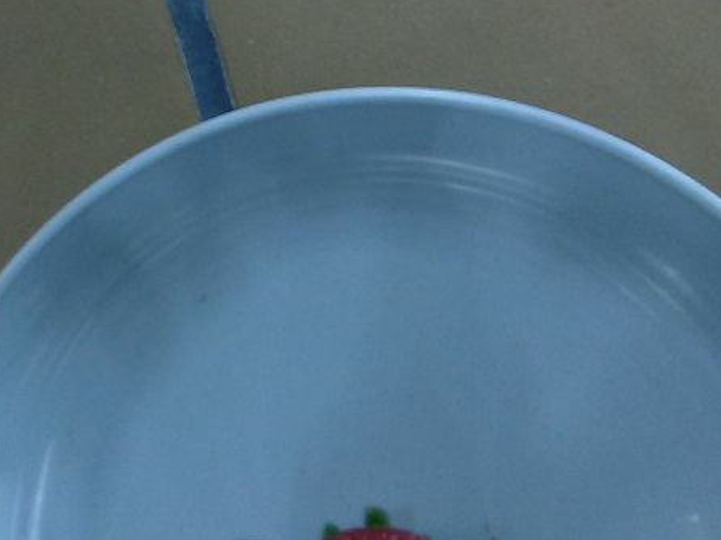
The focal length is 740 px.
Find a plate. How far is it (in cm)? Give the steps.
Location: (281, 279)
Edge pixels: (354, 90), (354, 526)
Size in the image = 526 − 90 = 436 px
Physical size ≈ 9.3 cm
Depth = focal length × physical size ÷ size in the image = 740 × 9.3 ÷ 436 = 15.8 cm
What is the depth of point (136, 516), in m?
0.166
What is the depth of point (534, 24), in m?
0.172
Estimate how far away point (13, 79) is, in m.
0.189
